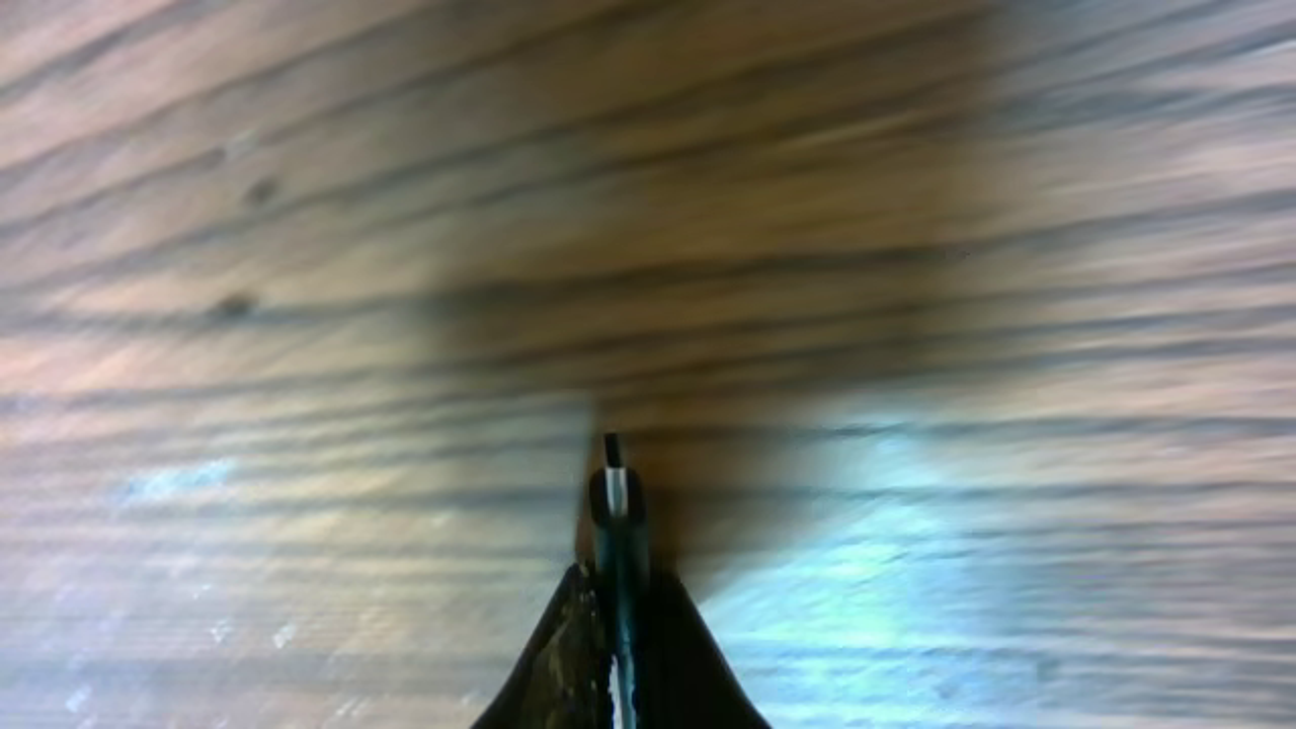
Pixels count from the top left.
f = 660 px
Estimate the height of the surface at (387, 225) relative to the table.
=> 0.00m
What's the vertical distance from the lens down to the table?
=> 0.07m
